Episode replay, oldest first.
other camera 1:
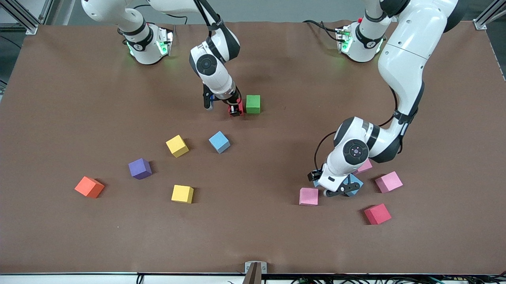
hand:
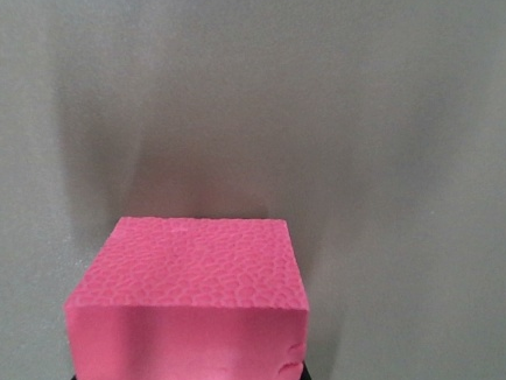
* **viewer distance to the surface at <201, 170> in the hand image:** 6.3 inches
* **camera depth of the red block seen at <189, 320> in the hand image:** 4.3 inches
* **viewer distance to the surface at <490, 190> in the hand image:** 6.9 inches
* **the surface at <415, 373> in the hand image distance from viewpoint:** 7.8 inches
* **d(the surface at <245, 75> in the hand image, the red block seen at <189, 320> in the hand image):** 3.2 inches
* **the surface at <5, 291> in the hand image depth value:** 6.5 inches
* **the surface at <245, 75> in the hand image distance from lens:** 5.9 inches
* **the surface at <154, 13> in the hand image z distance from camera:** 5.6 inches
